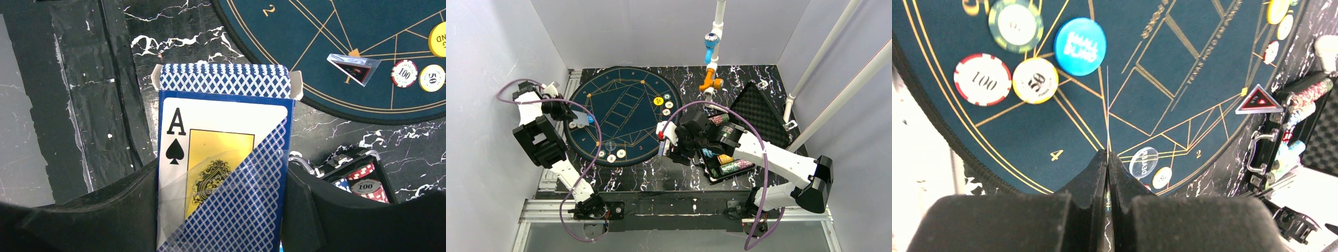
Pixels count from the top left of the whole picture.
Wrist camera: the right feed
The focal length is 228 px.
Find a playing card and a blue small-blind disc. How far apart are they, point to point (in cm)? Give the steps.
Playing card: pixel (1108, 104), depth ≈ 25.6 cm
Blue small-blind disc: pixel (1080, 46), depth ≈ 20.5 cm
Offset in the image plane ≈ 5.4 cm
Depth offset = 25.6 - 20.5 = 5.1 cm
Straight-line distance = √(offset in the image plane² + depth offset²) = √(5.4² + 5.1²) = 7.4 cm
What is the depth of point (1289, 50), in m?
0.45
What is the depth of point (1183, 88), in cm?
31.4
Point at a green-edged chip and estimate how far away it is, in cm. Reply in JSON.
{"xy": [1015, 24], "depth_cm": 17.4}
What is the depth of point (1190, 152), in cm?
39.4
